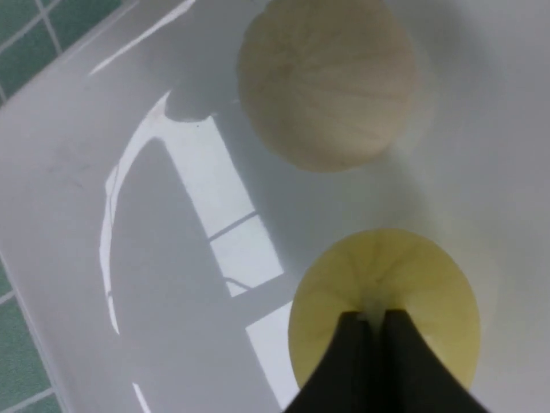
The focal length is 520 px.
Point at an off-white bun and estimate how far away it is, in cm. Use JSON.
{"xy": [327, 61], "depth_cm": 13.1}
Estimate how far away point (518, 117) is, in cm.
15.2
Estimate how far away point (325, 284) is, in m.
0.124
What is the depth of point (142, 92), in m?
0.194
